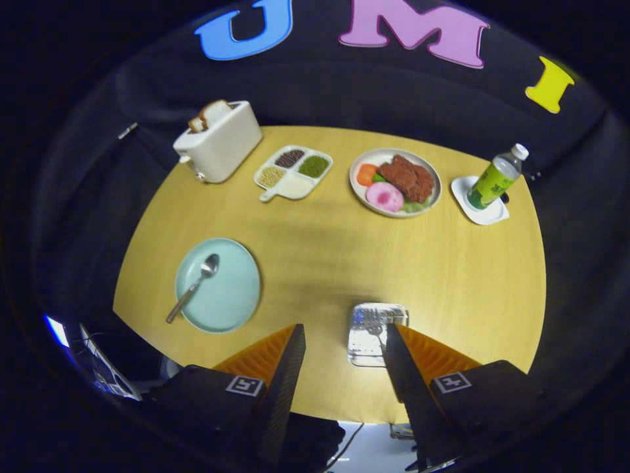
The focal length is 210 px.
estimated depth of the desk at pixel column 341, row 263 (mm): 377
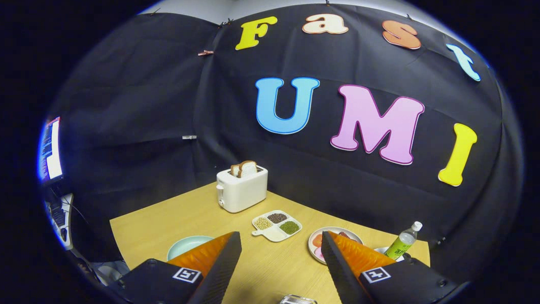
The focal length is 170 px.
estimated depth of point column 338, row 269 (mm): 77
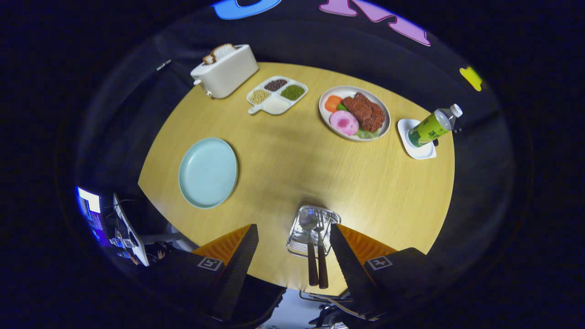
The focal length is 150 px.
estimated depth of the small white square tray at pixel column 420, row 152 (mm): 312
